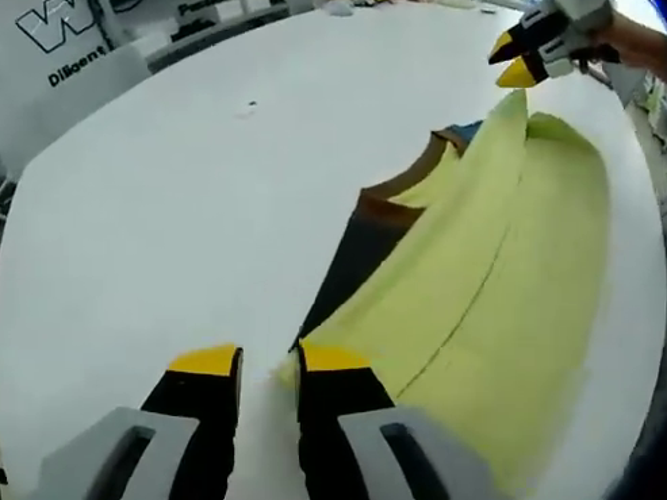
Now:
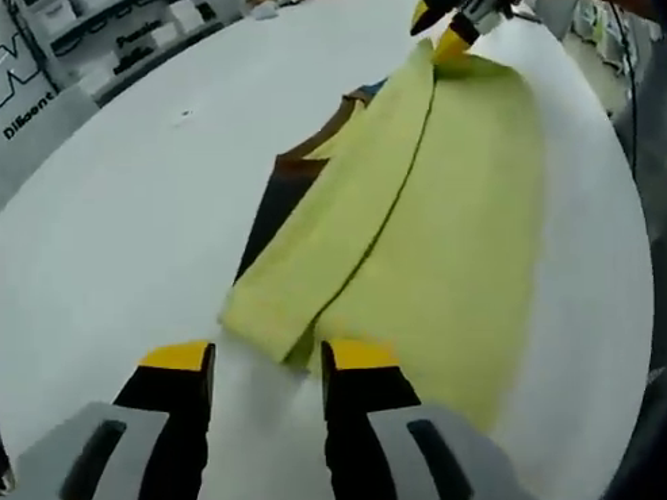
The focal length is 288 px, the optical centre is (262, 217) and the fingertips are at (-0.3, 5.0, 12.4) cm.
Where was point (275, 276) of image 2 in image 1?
[365, 332]
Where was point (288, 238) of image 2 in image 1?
[376, 292]
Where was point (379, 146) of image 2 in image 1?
[472, 209]
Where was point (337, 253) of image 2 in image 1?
[430, 319]
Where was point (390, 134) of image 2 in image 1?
[484, 191]
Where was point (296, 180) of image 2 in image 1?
[382, 223]
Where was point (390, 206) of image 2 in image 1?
[484, 276]
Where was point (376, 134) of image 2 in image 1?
[472, 188]
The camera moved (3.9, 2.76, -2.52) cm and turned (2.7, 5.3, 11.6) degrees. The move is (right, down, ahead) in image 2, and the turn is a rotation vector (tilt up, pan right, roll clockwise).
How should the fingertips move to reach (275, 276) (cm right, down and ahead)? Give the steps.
Same point in image 1: (365, 332)
Lens distortion: too large to triangulate
Depth ≈ 16.1 cm
Right of the camera = (x - centre x) · depth / focal length = (275 - 262) · 16.1 / 288 = 0.7 cm
Down from the camera = (y - centre y) · depth / focal length = (276 - 217) · 16.1 / 288 = 3.3 cm
From the fingertips = (right, down, depth) - fingertips = (0.7, 3.3, 16.1) - (-0.3, 5.0, 12.4) = (1.0, -1.7, 3.7) cm
Between the fingers? no
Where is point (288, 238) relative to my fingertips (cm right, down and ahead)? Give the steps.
Same point in image 1: (376, 292)
Lens distortion: too large to triangulate
Depth ≈ 17.5 cm
Right of the camera = (x - centre x) · depth / focal length = (288 - 262) · 17.5 / 288 = 1.6 cm
Down from the camera = (y - centre y) · depth / focal length = (238 - 217) · 17.5 / 288 = 1.3 cm
From the fingertips = (right, down, depth) - fingertips = (1.6, 1.3, 17.5) - (-0.3, 5.0, 12.4) = (1.9, -3.7, 5.1) cm
Between the fingers? no
